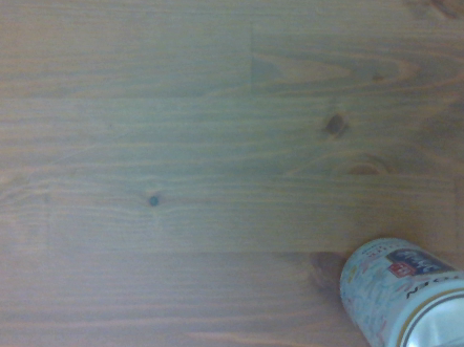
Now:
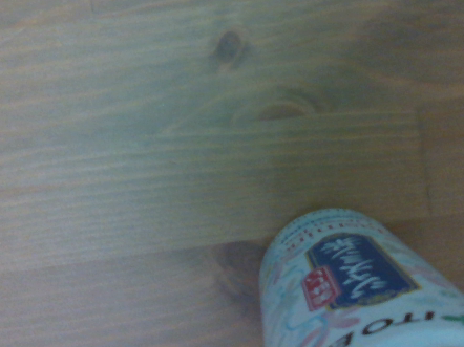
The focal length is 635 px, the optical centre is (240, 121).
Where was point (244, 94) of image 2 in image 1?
[341, 156]
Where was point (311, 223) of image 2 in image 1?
[383, 243]
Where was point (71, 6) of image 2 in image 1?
[239, 88]
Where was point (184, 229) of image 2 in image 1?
[292, 239]
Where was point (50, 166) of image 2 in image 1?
[212, 187]
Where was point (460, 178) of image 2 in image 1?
out of view
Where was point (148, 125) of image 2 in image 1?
[277, 168]
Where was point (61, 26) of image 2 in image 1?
[231, 99]
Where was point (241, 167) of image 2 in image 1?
[334, 203]
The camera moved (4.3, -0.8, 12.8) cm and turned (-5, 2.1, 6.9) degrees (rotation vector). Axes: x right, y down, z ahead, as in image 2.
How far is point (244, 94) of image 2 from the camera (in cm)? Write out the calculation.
Same point in image 1: (341, 156)
Lens distortion: small
Corrected for the turn = (341, 156) rotated by (5, -2.1, -6.9) degrees = (317, 90)
Shift in x = 317 − 244 = 73 px
Pixels from centre = 317 − 240 = 77 px
Depth = (focal length × move right − pixels from centre × move ahead) / shift = (635 × 4.3 − 77 × 12.8) / 73 = (2730.5 − 985.6) / 73 = 1744.9 / 73 = 23.9 cm
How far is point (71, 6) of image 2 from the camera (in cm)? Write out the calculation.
Same point in image 1: (239, 88)
Lens distortion: small
Corrected for the turn = (239, 88) rotated by (5, -2.1, -6.9) degrees = (208, 34)
Shift in x = 208 − 71 = 137 px
Pixels from centre = 208 − 240 = -32 px
Depth = (focal length × move right − pixels from centre × move ahead) / shift = (635 × 4.3 − (-32) × 12.8) / 137 = (2730.5 − (-409.6)) / 137 = 3140.1 / 137 = 22.9 cm
